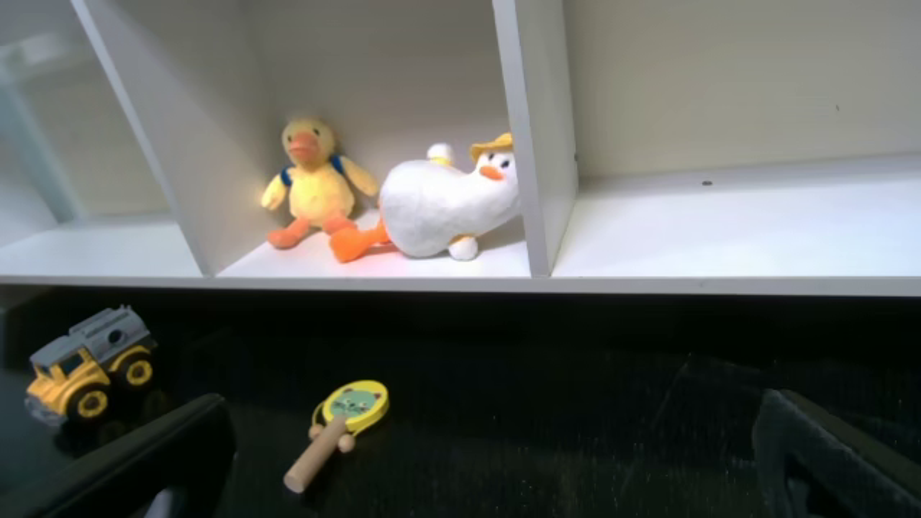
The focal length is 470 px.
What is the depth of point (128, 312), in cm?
44.3
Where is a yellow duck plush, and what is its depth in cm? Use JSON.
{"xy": [321, 200], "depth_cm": 47.1}
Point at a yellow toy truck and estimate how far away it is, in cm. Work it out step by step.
Pixel: (94, 359)
Endpoints: (66, 336), (109, 402)
Size in the image = √((109 - 66)² + (402 - 336)²) = 79 px
True size ≈ 7.0 cm
Distance from the camera = focal length · true size / size in the image = 470 · 7.0 / 79 = 41.6 cm
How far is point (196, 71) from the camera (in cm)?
42.3
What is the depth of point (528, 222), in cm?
30.4
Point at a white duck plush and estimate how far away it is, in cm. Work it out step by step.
Pixel: (446, 203)
Endpoints: (416, 160), (430, 256)
Size in the image = √((430 - 416)² + (256 - 160)²) = 97 px
True size ≈ 7.5 cm
Distance from the camera = focal length · true size / size in the image = 470 · 7.5 / 97 = 36.3 cm
